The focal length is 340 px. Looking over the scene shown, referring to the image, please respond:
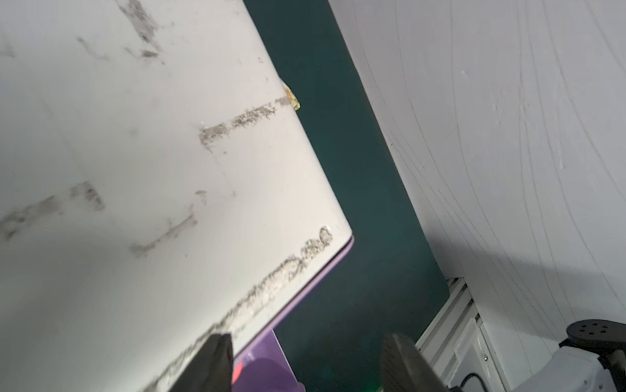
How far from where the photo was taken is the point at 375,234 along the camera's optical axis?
0.55 m

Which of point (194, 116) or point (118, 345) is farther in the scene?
point (194, 116)

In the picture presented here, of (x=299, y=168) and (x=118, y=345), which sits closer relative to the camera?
(x=118, y=345)

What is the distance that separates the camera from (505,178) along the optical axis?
22.22 inches

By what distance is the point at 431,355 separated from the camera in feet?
1.88

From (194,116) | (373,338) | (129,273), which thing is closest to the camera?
(129,273)

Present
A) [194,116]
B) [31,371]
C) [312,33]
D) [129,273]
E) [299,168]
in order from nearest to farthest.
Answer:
[31,371], [129,273], [194,116], [299,168], [312,33]

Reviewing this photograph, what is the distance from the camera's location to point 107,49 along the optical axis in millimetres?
139

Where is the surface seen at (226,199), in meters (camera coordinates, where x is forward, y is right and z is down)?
(0.160, -0.041, 0.001)

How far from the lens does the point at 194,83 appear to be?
162 mm

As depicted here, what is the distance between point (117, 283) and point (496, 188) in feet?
1.97

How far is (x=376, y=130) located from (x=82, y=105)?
0.54 metres

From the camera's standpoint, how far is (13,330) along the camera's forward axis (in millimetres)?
105

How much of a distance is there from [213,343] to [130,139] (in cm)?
9.0

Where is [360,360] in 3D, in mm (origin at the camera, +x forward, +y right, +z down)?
(478, 64, 207)

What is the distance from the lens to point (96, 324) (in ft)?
0.39

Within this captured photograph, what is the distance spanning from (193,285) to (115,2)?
4.86 inches

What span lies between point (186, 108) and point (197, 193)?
0.129 feet

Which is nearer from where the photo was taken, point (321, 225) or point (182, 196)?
point (182, 196)

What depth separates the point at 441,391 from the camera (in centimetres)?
7.5

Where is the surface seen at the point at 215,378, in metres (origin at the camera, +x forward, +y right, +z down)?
(0.084, -0.024, 0.041)

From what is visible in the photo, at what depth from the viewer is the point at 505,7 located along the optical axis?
47.8 centimetres
